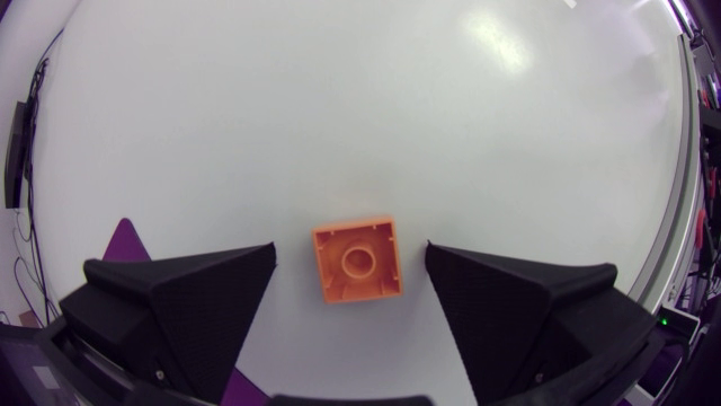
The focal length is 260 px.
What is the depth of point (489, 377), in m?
0.05
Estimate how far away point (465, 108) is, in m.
0.12
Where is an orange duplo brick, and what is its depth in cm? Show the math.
Position in the image: (356, 246)
Edges: (317, 266), (398, 255)
Apparent size = sqrt((398 - 317)**2 + (266 - 255)**2) = 82 px
Real size ~ 3.2 cm
Distance from the camera = focal length * real size / apparent size = 260 * 3.2 / 82 = 10.1 cm
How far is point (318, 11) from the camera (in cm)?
12.3
